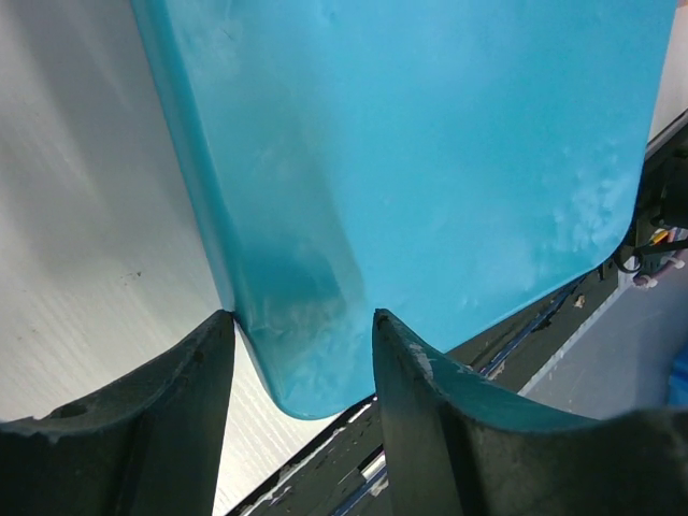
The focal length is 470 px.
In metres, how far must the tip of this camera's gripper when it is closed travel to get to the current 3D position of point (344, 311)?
0.014

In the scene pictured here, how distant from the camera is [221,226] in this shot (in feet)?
0.395

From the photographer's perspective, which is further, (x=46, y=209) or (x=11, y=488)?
(x=46, y=209)

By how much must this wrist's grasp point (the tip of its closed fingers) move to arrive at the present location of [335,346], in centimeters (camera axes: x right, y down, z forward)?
(1.1, 1.0, 0.6)

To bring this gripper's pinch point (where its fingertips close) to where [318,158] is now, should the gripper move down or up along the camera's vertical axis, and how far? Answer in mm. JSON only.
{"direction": "up", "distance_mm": 46}

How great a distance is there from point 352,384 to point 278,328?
0.134 ft

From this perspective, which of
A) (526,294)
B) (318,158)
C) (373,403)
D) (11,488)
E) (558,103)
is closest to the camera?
(11,488)

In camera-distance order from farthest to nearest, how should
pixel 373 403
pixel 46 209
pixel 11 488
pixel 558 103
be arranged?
pixel 373 403, pixel 558 103, pixel 46 209, pixel 11 488

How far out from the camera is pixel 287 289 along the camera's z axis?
13.7cm

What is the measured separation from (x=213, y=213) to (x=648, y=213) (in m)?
0.410

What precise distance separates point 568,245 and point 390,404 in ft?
0.438

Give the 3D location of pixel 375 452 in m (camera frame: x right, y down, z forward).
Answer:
(0.020, 0.125, 0.302)

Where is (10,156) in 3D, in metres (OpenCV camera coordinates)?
(-0.105, -0.032, 0.137)

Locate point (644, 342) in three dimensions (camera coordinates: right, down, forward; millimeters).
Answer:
(328, 93, 532)

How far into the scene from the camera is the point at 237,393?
0.221 meters

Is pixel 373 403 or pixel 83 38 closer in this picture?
pixel 83 38

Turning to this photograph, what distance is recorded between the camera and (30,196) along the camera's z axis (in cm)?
14.4

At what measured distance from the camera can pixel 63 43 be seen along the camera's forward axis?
0.137 metres

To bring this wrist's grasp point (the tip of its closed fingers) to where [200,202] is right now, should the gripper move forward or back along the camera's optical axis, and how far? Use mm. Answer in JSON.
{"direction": "back", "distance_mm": 27}

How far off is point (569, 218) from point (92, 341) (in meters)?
0.199

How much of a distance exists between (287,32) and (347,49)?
18 mm

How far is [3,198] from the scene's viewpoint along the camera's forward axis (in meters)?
0.139

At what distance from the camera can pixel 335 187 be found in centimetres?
13.4

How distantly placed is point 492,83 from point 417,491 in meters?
0.126

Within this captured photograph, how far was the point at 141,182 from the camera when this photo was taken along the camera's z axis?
0.538ft

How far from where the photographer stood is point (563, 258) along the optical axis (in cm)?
20.9
